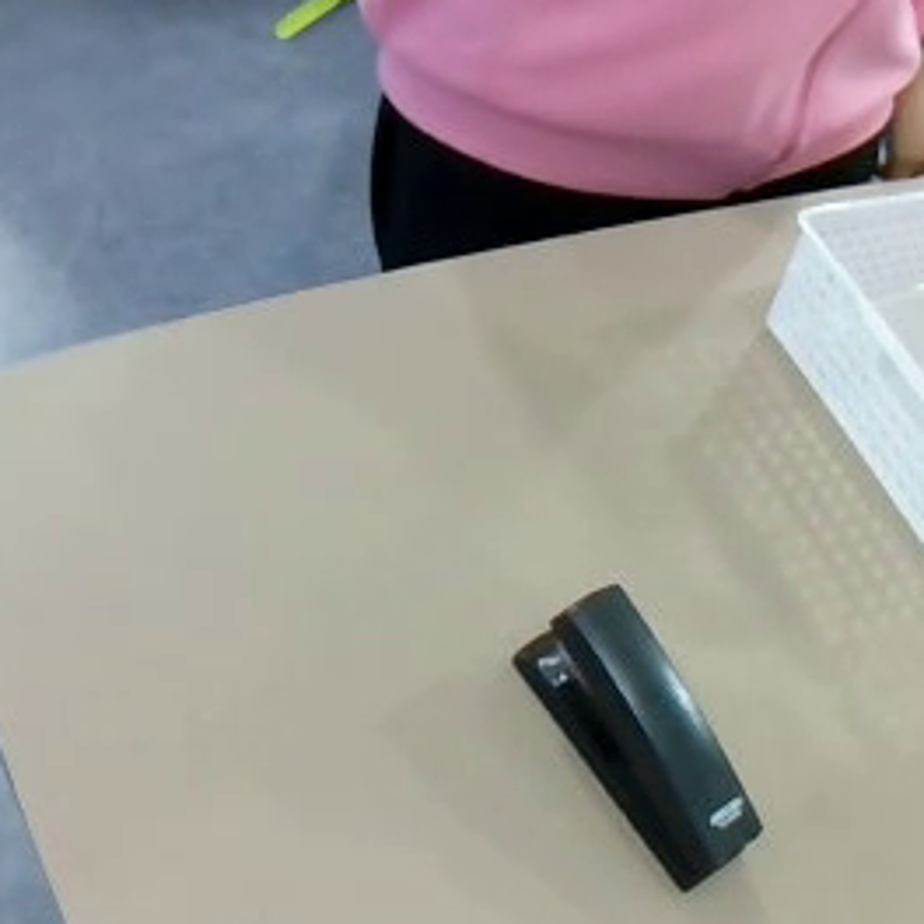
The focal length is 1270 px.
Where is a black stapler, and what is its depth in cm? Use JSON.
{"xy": [596, 666], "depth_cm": 47.0}
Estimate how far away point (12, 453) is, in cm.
51.0
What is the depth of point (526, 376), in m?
0.601
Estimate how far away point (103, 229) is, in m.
1.763
